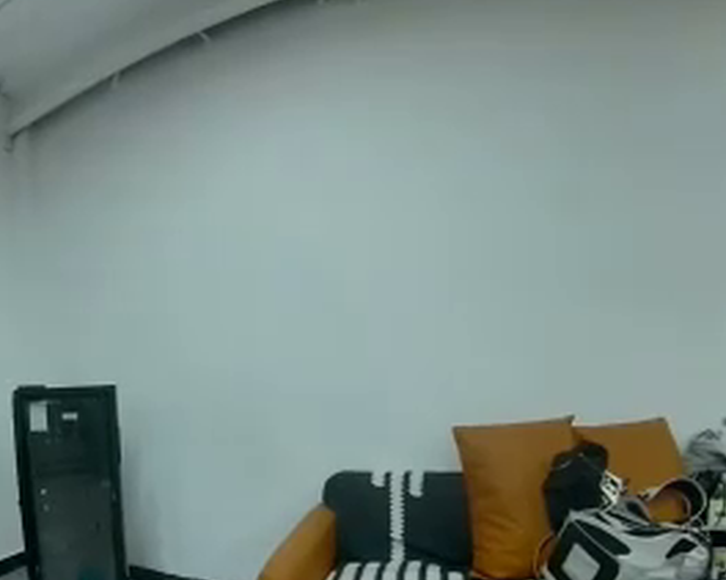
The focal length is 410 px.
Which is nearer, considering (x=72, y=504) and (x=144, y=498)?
(x=72, y=504)

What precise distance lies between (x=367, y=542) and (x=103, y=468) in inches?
38.41

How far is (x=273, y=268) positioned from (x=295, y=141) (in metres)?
0.55

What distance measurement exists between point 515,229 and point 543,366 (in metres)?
0.48

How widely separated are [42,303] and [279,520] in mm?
1713

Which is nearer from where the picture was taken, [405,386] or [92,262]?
[405,386]

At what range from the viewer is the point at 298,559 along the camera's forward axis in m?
0.99

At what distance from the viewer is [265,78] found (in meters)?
1.86

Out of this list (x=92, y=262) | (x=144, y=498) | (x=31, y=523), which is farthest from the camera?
(x=92, y=262)

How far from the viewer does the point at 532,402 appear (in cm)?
149.2

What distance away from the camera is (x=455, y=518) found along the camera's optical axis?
4.396 feet

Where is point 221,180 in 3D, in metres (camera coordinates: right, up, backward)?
(-0.588, 0.504, -1.801)

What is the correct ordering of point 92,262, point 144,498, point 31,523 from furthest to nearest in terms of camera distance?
point 92,262 → point 144,498 → point 31,523

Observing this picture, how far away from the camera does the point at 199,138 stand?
6.086ft

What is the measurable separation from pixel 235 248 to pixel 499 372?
1122 millimetres

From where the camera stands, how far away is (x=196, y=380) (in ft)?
5.44

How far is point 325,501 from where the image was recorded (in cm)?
143.9

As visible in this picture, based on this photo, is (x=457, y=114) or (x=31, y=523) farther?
(x=457, y=114)

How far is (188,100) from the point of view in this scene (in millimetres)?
1904

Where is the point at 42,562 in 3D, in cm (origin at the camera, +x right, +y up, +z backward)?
(-106.3, -94.5, -94.6)

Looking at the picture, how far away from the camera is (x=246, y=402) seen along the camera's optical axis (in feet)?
5.30

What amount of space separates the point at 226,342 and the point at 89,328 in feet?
2.57

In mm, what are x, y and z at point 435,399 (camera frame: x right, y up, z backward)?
(271, -380, -1535)
